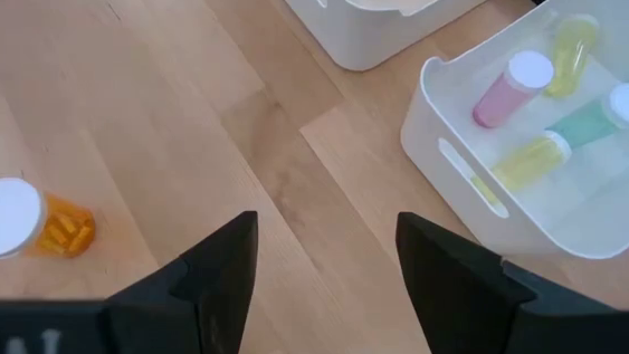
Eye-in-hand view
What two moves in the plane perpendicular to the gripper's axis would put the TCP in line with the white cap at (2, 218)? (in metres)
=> Left: 0.174 m / down: 0.039 m.
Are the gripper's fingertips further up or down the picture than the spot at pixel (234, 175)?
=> Down.
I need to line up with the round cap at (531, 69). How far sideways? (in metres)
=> Right: 0.143 m.
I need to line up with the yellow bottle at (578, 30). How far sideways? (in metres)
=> Right: 0.215 m.
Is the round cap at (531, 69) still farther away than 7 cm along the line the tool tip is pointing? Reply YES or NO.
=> YES.
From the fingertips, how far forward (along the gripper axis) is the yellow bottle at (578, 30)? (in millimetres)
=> 211 mm.
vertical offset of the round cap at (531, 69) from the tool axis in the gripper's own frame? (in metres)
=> Up: 0.038 m.
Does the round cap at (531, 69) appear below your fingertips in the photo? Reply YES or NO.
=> NO.
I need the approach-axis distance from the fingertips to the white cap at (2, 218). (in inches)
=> 3.4 in.
